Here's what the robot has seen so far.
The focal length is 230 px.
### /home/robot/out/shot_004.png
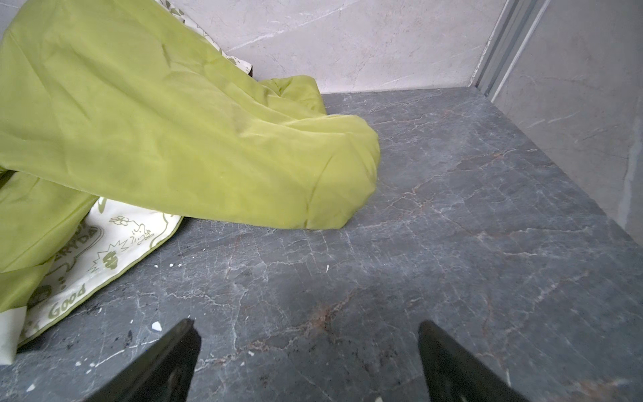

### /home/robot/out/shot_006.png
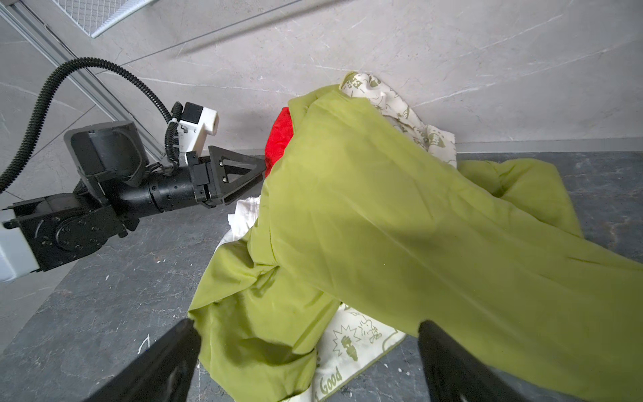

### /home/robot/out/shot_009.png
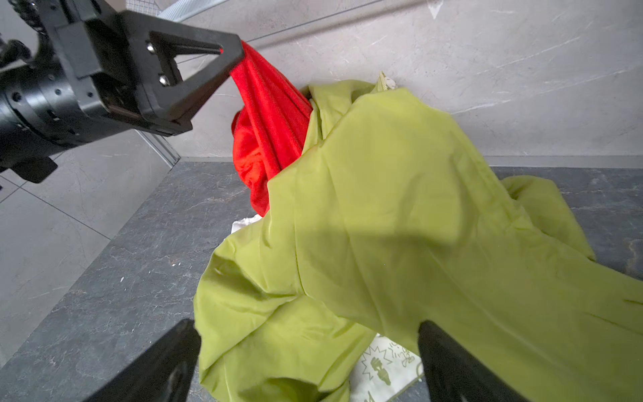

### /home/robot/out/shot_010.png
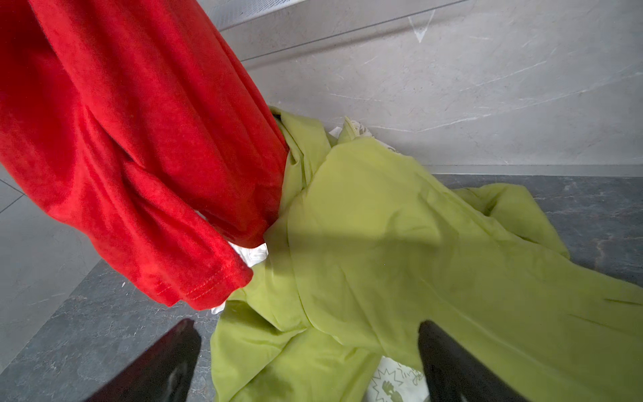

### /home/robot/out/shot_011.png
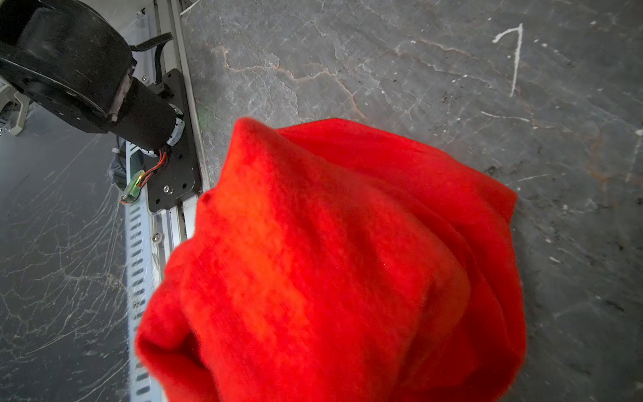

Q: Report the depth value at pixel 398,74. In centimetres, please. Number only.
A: 22.2
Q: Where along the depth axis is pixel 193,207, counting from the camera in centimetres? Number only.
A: 26.0
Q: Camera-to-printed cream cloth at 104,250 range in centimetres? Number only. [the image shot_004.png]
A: 20.4
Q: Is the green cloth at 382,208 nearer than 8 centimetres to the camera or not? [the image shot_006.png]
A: No.
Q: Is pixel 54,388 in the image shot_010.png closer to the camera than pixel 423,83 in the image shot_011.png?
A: No.
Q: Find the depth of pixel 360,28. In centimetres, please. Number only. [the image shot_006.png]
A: 30.2
